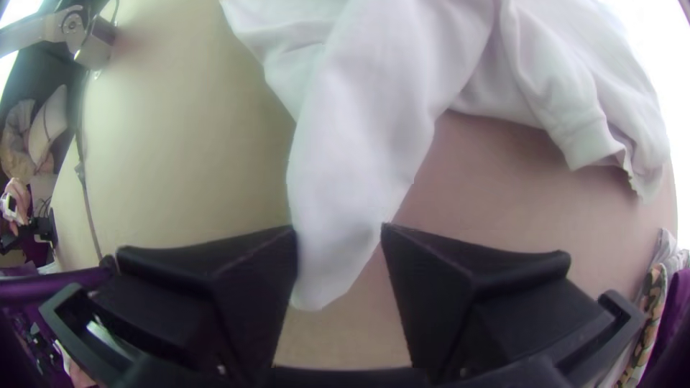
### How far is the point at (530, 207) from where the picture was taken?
~134 mm

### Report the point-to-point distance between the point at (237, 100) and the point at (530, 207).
~225 mm

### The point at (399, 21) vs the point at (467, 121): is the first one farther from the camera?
no

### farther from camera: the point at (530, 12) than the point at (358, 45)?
yes

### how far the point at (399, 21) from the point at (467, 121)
~84 mm

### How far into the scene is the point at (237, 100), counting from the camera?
~169 mm

